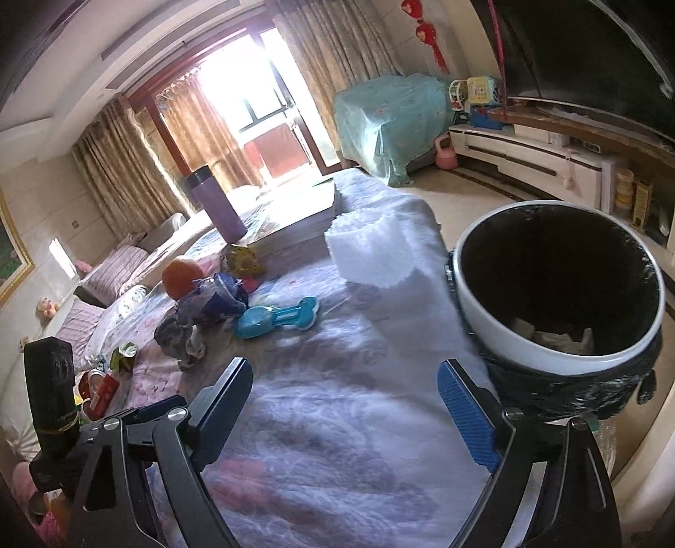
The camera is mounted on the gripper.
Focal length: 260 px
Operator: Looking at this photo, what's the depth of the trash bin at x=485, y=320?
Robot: 0.152 m.
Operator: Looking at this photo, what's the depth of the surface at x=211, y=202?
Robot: 0.523 m.
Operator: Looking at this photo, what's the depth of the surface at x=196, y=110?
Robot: 2.695 m.
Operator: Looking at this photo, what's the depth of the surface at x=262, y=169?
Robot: 3.534 m.
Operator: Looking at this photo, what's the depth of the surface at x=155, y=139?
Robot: 1.977 m.
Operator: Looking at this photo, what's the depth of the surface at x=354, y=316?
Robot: 0.226 m.
